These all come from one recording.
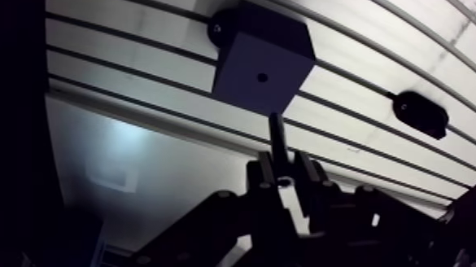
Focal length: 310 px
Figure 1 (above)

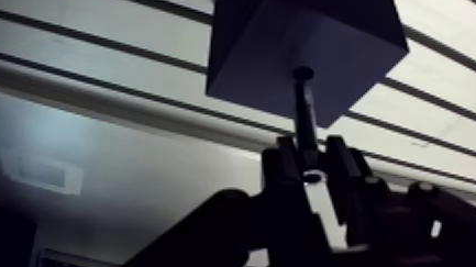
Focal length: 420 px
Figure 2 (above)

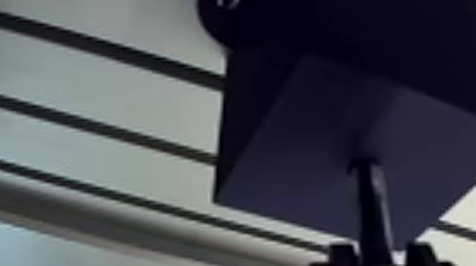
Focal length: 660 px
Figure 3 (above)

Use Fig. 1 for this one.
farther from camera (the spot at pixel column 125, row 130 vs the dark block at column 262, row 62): The spot at pixel column 125, row 130
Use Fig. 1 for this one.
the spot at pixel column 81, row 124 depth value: 430 mm
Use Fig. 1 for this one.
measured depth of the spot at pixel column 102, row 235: 678 mm
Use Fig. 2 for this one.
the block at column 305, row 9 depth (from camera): 165 mm
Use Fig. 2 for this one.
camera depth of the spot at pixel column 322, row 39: 179 mm
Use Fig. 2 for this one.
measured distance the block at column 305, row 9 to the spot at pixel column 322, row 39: 20 mm
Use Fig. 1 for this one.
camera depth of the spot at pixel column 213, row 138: 449 mm
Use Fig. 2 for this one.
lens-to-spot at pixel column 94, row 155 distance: 403 mm
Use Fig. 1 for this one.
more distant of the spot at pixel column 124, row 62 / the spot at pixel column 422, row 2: The spot at pixel column 124, row 62
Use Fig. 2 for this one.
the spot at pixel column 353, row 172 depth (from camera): 145 mm
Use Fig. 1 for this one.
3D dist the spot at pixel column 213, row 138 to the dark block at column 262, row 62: 202 mm
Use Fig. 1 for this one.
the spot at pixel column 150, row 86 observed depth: 385 mm
